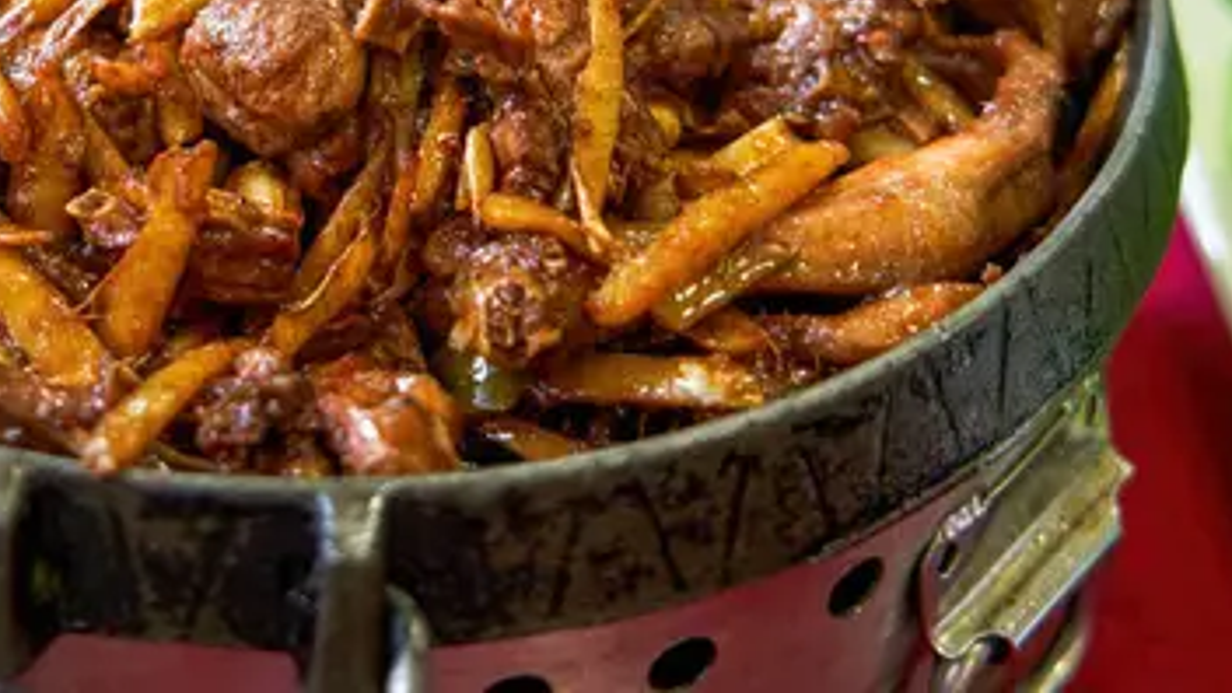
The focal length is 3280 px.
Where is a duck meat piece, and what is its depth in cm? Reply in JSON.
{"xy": [932, 197], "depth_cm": 53.3}
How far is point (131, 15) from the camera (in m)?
0.543
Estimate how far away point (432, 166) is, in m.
0.526
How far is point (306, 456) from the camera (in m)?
0.496
